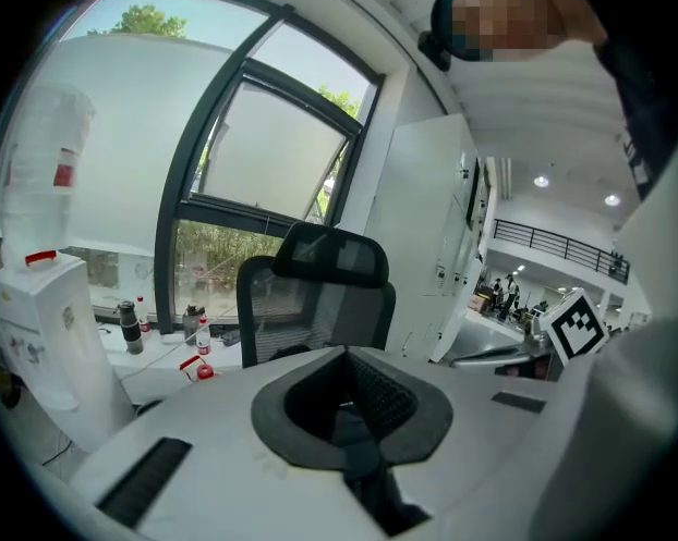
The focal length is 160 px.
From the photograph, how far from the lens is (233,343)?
2.576 feet

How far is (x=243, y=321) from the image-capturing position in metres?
0.389

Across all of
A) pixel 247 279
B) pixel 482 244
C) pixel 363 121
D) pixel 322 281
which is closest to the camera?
pixel 247 279

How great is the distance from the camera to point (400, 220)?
28.76 inches

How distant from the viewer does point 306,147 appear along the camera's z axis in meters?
0.966

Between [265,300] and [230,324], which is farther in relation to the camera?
[230,324]

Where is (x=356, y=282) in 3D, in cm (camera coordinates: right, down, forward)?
(5.9, 3.9, 53.3)

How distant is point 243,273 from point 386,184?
809 mm

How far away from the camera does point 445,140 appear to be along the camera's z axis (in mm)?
558

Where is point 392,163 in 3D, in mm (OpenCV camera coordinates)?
(296, -590, 787)

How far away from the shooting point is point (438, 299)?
0.799 m

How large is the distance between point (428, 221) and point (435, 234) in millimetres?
67

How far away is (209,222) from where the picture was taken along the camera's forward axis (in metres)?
0.679

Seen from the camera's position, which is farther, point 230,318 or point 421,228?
point 230,318

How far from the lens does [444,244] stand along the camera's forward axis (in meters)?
0.624

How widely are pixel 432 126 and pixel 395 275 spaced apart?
79.5cm

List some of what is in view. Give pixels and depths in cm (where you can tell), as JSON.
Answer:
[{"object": "dark bag strap", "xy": [361, 460]}, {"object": "chair", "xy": [317, 297], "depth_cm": 48.7}]

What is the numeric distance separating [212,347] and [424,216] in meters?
1.206
